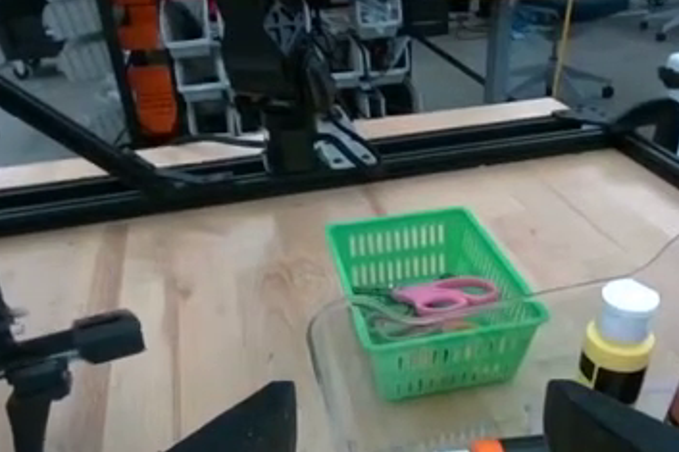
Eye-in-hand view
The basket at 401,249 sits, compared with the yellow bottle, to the left in the photo.
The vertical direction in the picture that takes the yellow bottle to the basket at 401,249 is up.
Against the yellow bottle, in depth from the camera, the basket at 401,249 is farther.
